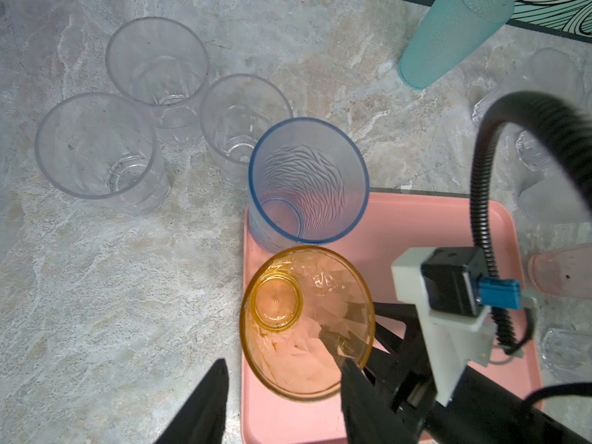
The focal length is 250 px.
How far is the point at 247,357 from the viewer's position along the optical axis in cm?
13.7

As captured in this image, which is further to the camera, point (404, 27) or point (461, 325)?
point (404, 27)

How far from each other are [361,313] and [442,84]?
0.405 meters

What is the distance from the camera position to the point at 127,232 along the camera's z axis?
259 millimetres

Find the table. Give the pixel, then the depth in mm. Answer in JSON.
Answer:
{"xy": [88, 307], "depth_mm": 237}

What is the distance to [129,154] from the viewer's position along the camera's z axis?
27.0 centimetres

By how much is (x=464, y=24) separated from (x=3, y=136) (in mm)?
518

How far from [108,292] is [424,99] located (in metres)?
0.480

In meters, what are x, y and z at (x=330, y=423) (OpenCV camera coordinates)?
(0.037, 0.206, 0.270)

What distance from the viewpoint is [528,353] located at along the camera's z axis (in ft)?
1.115

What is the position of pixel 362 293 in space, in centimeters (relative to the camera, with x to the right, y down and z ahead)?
(4.1, 4.3, 15.8)

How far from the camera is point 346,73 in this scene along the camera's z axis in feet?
1.207

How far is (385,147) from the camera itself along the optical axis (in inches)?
14.16

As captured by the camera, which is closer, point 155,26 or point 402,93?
point 155,26

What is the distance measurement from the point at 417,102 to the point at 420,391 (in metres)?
0.365

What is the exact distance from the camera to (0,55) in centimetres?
26.2

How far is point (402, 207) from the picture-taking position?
0.342 metres

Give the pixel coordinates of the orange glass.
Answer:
(307,322)

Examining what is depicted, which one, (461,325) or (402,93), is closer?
(461,325)
